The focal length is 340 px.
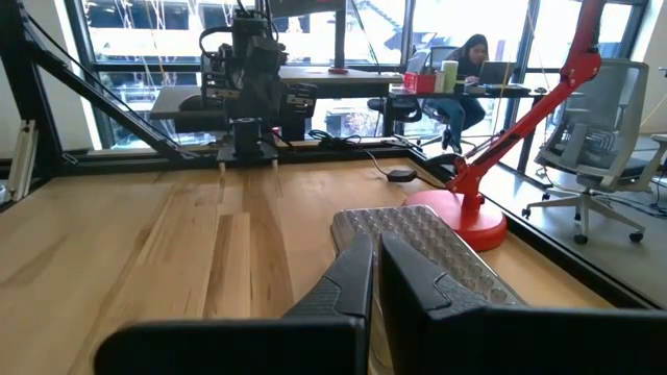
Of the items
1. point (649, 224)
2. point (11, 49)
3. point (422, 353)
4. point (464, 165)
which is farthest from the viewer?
point (649, 224)

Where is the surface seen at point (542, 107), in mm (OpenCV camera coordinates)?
(271, -110, 447)

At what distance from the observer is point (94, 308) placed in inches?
12.77

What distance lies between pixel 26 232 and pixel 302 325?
58.3 cm

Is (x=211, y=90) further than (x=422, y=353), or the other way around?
(x=211, y=90)

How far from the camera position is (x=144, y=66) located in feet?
9.328

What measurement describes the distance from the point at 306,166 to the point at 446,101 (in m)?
2.676

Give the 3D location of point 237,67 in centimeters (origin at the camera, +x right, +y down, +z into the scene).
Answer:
(-16.5, -20.1, 54.8)

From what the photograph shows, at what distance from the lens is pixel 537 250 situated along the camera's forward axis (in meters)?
0.441

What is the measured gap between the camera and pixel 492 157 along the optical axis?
44.8 cm

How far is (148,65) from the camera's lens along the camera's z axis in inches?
111.58

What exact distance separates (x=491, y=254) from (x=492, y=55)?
11.476ft

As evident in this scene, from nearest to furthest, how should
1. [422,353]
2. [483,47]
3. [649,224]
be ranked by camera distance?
[422,353]
[649,224]
[483,47]

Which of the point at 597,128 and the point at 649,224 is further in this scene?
the point at 649,224

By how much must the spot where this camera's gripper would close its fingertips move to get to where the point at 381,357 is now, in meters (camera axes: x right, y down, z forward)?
(0.024, 0.118, 0.165)

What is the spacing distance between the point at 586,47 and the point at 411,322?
487 mm

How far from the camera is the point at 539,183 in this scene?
321.7 centimetres

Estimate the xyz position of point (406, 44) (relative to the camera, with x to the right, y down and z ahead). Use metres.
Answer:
(0.643, -1.382, 3.186)

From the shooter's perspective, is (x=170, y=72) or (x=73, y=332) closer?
(x=73, y=332)

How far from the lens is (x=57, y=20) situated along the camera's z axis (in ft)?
8.070

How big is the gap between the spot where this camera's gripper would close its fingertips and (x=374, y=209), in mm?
290

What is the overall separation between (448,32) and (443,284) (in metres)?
3.635

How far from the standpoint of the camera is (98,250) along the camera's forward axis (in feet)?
1.354

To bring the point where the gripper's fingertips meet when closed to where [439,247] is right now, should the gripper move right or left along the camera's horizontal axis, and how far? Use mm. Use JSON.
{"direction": "right", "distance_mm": 88}

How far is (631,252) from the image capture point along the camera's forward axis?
2.149 metres

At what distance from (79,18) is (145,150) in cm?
280.0

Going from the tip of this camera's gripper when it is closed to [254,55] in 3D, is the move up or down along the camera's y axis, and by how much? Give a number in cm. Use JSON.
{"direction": "up", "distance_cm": 22.5}
